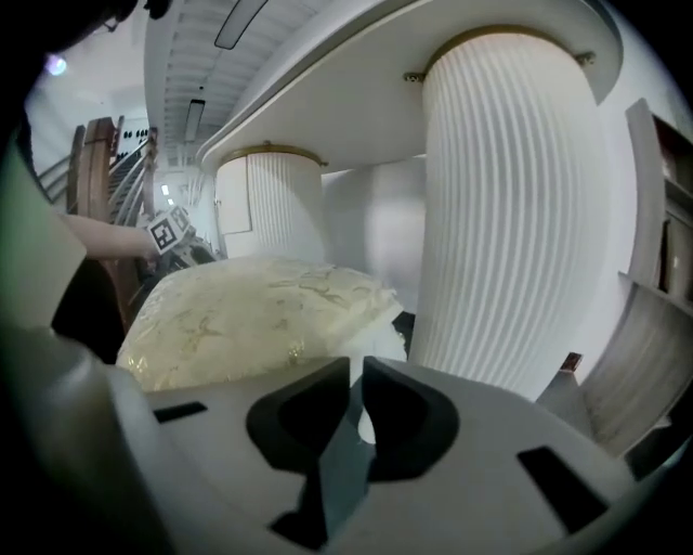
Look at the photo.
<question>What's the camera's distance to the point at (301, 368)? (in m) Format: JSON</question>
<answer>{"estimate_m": 0.087}</answer>
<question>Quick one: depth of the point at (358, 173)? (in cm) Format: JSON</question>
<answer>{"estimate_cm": 69.0}</answer>
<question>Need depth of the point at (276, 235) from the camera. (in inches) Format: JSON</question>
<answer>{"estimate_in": 19.6}</answer>
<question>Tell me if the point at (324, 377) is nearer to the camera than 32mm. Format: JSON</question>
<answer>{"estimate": false}</answer>
